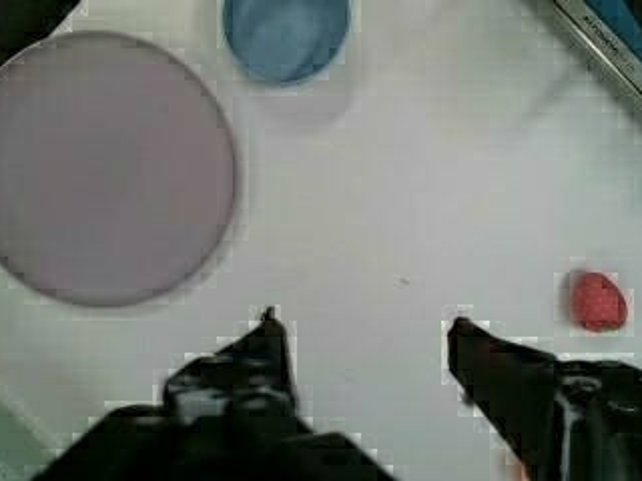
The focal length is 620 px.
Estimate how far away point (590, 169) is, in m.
0.56
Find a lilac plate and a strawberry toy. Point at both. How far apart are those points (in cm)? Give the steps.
Lilac plate: at (95, 167), depth: about 51.6 cm
Strawberry toy: at (598, 301), depth: about 53.7 cm
Offset in the image plane: about 44.6 cm
Depth offset = 53.7 - 51.6 = 2.1 cm
Total distance = sqrt(offset in the image plane^2 + depth offset^2) = sqrt(44.6^2 + 2.1^2) = 44.6 cm
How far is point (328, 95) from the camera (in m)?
0.55
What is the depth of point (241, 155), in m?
0.55
